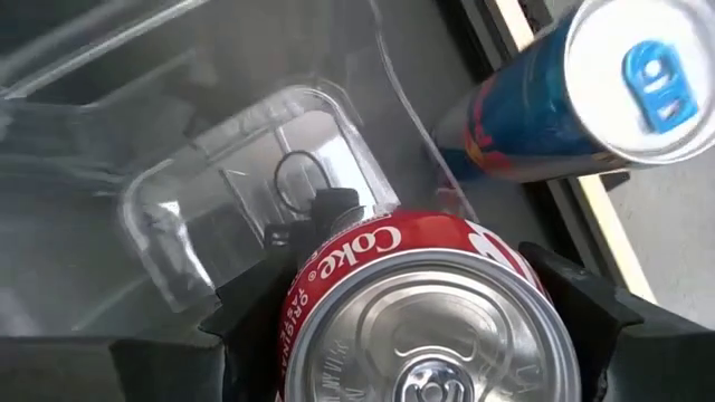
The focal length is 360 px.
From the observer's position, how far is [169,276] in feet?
0.67

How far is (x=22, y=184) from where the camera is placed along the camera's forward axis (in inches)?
8.14

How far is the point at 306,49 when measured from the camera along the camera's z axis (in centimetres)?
22.3

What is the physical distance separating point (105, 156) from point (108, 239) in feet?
0.16

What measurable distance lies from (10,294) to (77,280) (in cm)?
3.5

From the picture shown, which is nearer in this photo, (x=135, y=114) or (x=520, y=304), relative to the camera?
(x=520, y=304)

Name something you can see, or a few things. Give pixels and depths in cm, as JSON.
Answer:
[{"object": "red can", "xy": [419, 318], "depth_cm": 6.5}]

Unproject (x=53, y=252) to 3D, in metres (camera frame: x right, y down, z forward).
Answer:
(-0.180, 0.029, 0.207)

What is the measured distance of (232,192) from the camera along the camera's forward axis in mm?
209

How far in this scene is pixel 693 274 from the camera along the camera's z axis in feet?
0.75

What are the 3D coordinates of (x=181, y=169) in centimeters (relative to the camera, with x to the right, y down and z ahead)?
(-10.5, -1.9, 20.9)

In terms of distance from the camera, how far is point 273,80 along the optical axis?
0.722 ft

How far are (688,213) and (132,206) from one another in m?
0.34

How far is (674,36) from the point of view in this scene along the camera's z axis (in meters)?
0.09

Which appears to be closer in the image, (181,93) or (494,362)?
(494,362)

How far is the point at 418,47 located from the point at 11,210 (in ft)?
0.84

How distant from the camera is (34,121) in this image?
208 mm

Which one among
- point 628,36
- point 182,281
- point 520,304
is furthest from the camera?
point 182,281
